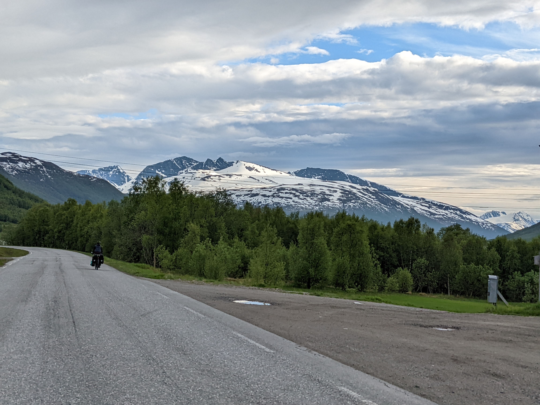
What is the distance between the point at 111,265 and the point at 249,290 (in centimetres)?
2358

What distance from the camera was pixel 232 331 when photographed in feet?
40.1

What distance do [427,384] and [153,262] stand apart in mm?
61655

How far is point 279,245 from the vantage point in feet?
220

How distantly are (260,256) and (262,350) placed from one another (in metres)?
44.7

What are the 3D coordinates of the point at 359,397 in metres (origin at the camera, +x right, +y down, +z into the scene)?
(1.34, 2.91, 7.00)

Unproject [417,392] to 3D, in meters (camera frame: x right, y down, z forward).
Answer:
(2.43, 3.13, 7.71)

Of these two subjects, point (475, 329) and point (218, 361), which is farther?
point (475, 329)

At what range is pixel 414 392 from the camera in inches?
302

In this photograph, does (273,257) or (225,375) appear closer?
(225,375)

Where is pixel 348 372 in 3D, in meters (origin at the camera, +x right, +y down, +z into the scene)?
(1.45, 3.11, 8.59)

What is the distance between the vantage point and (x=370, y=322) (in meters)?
16.0

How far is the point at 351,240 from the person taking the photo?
73.0 meters

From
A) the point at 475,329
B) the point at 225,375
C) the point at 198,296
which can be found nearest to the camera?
the point at 225,375

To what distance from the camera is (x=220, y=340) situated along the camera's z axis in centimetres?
1091

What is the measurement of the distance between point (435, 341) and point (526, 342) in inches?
106

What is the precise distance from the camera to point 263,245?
55.8m

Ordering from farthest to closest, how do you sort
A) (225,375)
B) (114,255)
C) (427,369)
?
(114,255)
(427,369)
(225,375)

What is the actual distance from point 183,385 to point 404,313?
48.4ft

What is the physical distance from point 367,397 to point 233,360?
2.86 metres

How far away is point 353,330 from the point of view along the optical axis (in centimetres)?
1398

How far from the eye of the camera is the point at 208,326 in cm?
1275

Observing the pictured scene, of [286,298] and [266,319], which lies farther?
[286,298]
